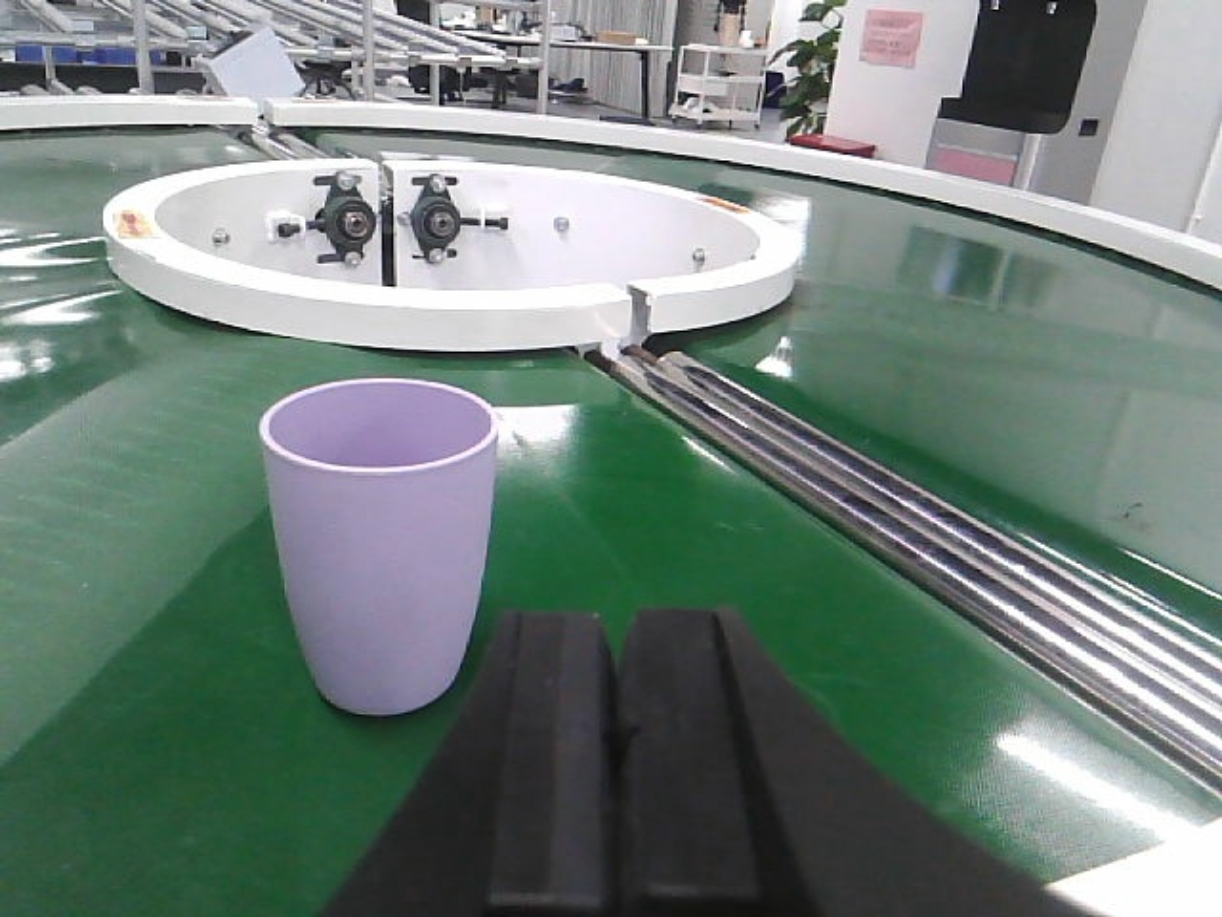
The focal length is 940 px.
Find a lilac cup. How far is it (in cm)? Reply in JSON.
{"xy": [379, 541], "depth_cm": 29.5}
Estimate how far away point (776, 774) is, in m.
0.082
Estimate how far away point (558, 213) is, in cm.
115.6
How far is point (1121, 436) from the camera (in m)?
0.630
